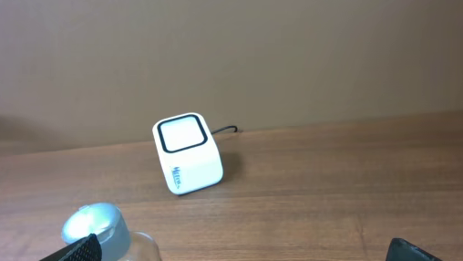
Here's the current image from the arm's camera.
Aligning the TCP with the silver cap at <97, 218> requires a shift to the left.
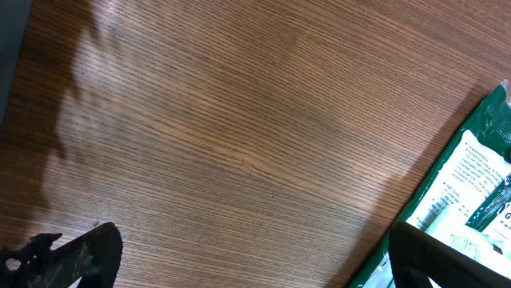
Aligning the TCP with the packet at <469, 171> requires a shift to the right.
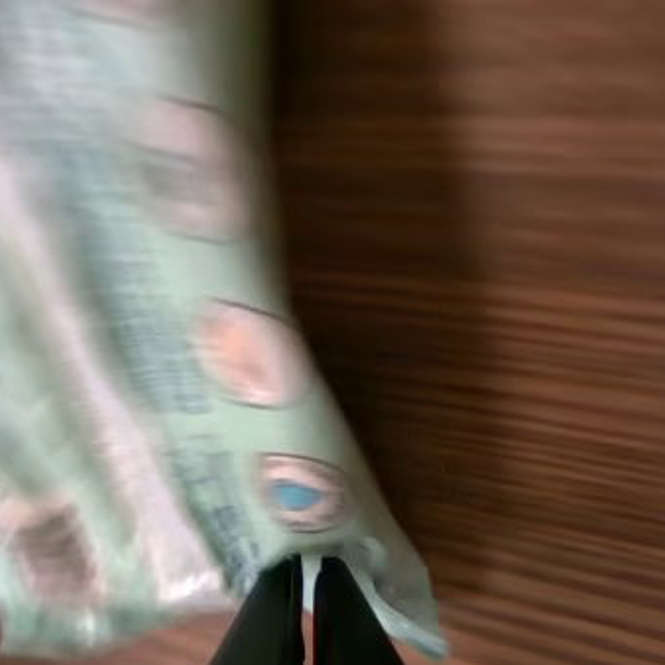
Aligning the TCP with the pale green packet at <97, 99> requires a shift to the left.
